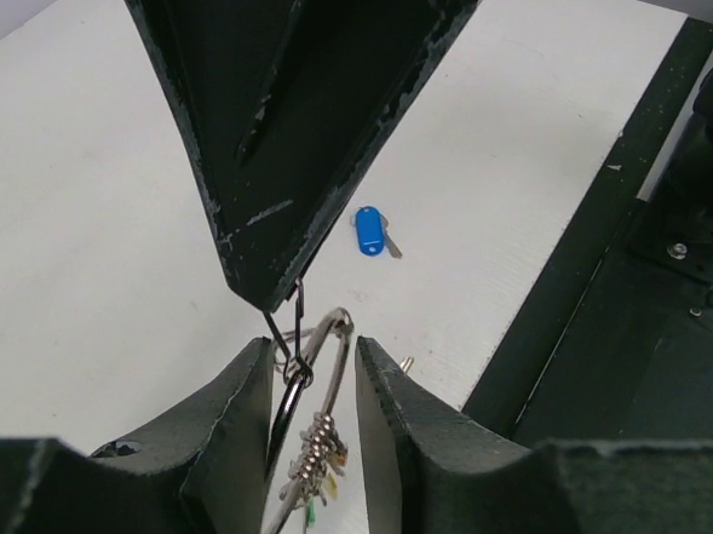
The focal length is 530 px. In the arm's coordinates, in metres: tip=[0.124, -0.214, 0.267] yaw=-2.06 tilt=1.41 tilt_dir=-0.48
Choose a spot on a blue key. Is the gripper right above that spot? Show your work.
Blue key: at (371, 234)
Where the gripper would land: (316, 349)
Error right in the picture ≈ 0.024 m
Error up in the picture ≈ 0.213 m
Picture right, in the arm's axes = (cos(yaw), sin(yaw)) = (cos(-2.06), sin(-2.06)) = (-0.470, -0.883)
Picture up, in the arm's axes = (-sin(yaw), cos(yaw)) = (0.883, -0.470)
Move = error right × picture right + error up × picture up = 0.024 × (-0.470, -0.883) + 0.213 × (0.883, -0.470) = (0.177, -0.121) m
Goal = tip + move = (0.124, -0.214) + (0.177, -0.121) = (0.301, -0.335) m
Distance to move = √(0.177² + (-0.121)²) = 0.214 m
Lined up (within 0.02 m)? 0.214 ≥ 0.02, so no
